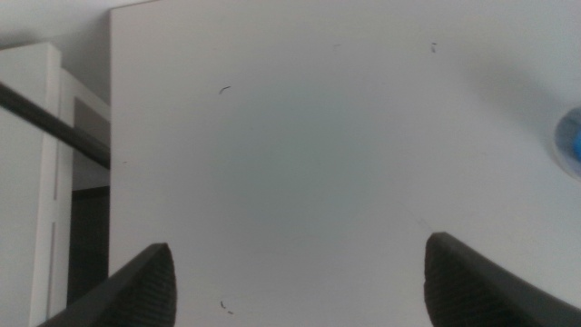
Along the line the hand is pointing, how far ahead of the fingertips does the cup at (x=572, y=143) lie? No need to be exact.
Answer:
About 12 in, forward only.
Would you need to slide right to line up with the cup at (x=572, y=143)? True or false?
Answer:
True
